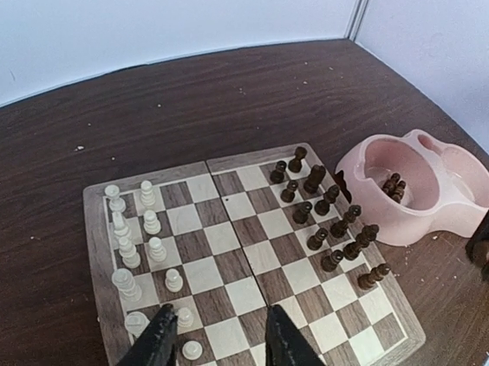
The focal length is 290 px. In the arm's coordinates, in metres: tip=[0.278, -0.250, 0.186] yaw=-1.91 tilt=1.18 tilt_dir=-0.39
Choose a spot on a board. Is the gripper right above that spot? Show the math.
Board: at (241, 255)
Spot straight below the gripper: (202, 357)
Error right in the image ≈ 0.033 m
Error up in the image ≈ 0.096 m
Image right, in the arm's axes = (cos(yaw), sin(yaw)) = (cos(-1.91), sin(-1.91)) = (-0.333, -0.943)
Image up, in the arm's axes = (-sin(yaw), cos(yaw)) = (0.943, -0.333)
Move = error right · image right + error up · image up = 0.033 · (-0.333, -0.943) + 0.096 · (0.943, -0.333) = (0.080, -0.063) m
Goal = tip + move = (0.278, -0.250) + (0.080, -0.063) = (0.358, -0.313) m
Length of the move = √(0.080² + (-0.063)²) = 0.102 m
Lined up (within 0.02 m)? 0.102 ≥ 0.02, so no
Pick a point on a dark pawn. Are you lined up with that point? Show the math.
Dark pawn: at (295, 164)
Spot straight below the gripper: (202, 357)
Error right in the image ≈ 0.100 m
Error up in the image ≈ 0.207 m
Image right, in the arm's axes = (cos(yaw), sin(yaw)) = (cos(-1.91), sin(-1.91)) = (-0.333, -0.943)
Image up, in the arm's axes = (-sin(yaw), cos(yaw)) = (0.943, -0.333)
Move = error right · image right + error up · image up = 0.100 · (-0.333, -0.943) + 0.207 · (0.943, -0.333) = (0.162, -0.163) m
Goal = tip + move = (0.278, -0.250) + (0.162, -0.163) = (0.440, -0.413) m
Length of the move = √(0.162² + (-0.163)²) = 0.230 m
Lined up (within 0.02 m)? 0.230 ≥ 0.02, so no
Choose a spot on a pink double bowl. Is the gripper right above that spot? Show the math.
Pink double bowl: at (446, 197)
Spot straight below the gripper: (202, 357)
Error right in the image ≈ 0.308 m
Error up in the image ≈ 0.154 m
Image right, in the arm's axes = (cos(yaw), sin(yaw)) = (cos(-1.91), sin(-1.91)) = (-0.333, -0.943)
Image up, in the arm's axes = (-sin(yaw), cos(yaw)) = (0.943, -0.333)
Move = error right · image right + error up · image up = 0.308 · (-0.333, -0.943) + 0.154 · (0.943, -0.333) = (0.043, -0.342) m
Goal = tip + move = (0.278, -0.250) + (0.043, -0.342) = (0.321, -0.592) m
Length of the move = √(0.043² + (-0.342)²) = 0.345 m
Lined up (within 0.02 m)? 0.345 ≥ 0.02, so no
